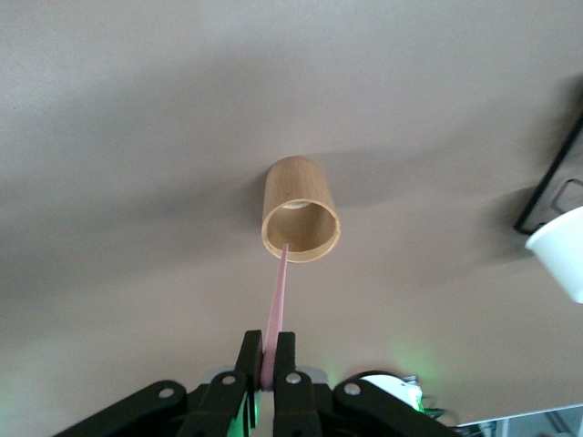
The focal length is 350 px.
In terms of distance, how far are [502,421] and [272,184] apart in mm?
793

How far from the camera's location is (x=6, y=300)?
0.567m

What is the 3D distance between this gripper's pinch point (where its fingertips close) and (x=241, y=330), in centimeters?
48.1

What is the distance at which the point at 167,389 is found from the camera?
0.108m

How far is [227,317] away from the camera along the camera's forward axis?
1.977ft

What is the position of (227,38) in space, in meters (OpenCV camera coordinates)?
(-0.074, -0.202, 0.390)

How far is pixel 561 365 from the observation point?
697 mm

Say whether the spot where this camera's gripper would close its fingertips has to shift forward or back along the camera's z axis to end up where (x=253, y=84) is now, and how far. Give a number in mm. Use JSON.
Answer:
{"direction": "forward", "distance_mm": 251}

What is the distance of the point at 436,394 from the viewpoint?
28.86 inches

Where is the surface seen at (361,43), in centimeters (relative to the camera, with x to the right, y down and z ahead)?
(7.6, -20.0, 39.6)

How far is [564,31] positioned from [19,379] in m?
1.013

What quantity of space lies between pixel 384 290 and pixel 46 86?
548mm

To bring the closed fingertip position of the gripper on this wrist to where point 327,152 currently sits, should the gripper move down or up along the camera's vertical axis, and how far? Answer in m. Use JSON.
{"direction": "up", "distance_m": 0.148}

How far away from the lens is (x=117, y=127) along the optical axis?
435 mm

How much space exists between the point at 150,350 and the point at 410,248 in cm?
48.8

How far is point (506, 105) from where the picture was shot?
17.15 inches

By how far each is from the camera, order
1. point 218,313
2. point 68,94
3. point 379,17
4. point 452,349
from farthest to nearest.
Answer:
point 452,349 → point 218,313 → point 68,94 → point 379,17

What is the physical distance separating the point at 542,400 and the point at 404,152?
682 mm

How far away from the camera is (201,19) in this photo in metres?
0.379

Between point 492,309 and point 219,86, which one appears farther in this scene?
point 492,309

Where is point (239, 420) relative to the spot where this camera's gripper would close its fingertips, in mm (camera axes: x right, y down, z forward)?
(-5, -1, -62)

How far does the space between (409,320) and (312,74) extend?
1.458 ft

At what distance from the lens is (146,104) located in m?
0.422

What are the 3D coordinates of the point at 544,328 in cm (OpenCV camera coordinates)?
(46.0, 19.9, 64.1)

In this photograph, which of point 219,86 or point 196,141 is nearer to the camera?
point 219,86

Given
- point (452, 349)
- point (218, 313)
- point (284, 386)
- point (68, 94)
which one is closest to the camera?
point (284, 386)
